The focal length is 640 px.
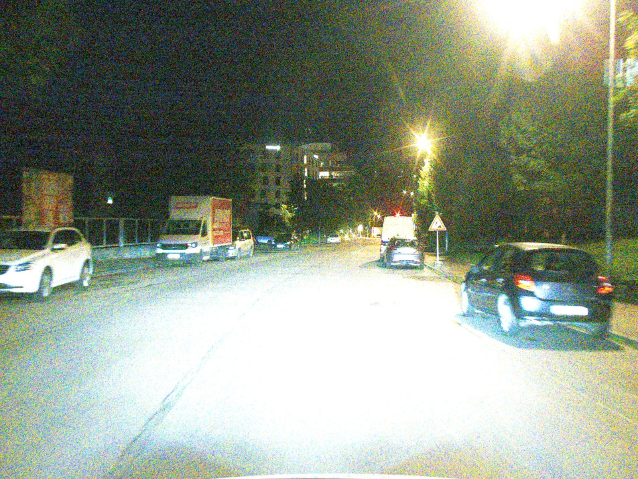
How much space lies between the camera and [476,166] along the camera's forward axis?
3749 cm

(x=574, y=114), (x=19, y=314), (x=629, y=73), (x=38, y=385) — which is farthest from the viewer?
(x=574, y=114)

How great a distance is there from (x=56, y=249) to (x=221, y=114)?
25680 mm

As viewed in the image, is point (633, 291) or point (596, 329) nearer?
point (596, 329)

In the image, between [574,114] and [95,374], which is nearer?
[95,374]

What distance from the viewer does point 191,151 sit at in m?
37.1

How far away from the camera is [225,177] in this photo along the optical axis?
125 ft

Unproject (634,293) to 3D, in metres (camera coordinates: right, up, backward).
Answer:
(7.66, -1.26, -15.79)

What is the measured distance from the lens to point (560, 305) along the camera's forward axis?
33.4ft

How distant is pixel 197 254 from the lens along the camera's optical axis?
1144 inches

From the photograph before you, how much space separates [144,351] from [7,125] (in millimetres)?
28080

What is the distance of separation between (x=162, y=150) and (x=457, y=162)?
1777 cm

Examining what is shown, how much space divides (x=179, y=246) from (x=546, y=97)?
16.6m

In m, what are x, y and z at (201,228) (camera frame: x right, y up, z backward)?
(-5.48, 0.50, -29.83)

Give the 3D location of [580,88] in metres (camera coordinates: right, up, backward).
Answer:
(10.15, 5.58, -25.10)

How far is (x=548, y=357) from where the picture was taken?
8.66 metres

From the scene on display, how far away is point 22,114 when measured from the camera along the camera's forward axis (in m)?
33.4

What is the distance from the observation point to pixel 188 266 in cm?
2980

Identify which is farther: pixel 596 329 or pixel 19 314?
pixel 19 314

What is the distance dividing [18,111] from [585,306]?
31.2 meters

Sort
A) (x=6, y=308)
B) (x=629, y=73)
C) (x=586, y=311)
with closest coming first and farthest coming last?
(x=586, y=311), (x=6, y=308), (x=629, y=73)

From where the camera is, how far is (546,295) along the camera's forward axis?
1020cm

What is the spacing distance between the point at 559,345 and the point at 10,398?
7.44 meters
